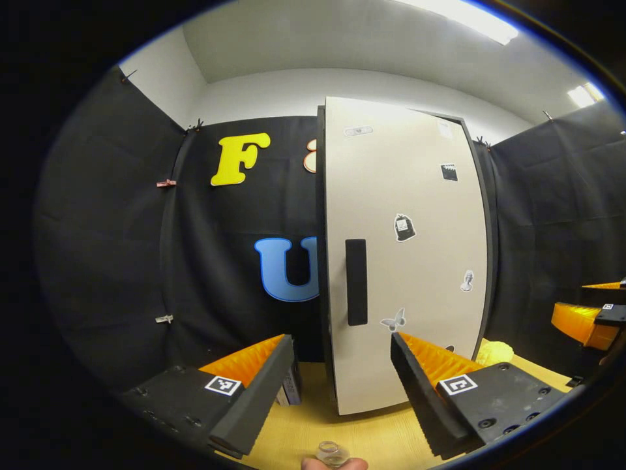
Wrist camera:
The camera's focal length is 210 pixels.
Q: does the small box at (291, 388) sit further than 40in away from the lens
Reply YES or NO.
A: NO.
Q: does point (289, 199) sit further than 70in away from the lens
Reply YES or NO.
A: NO.
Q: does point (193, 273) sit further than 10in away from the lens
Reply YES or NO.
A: YES.
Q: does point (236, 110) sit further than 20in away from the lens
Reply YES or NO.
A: YES.
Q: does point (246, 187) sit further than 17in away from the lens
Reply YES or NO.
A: YES.
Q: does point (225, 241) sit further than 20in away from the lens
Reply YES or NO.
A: YES.
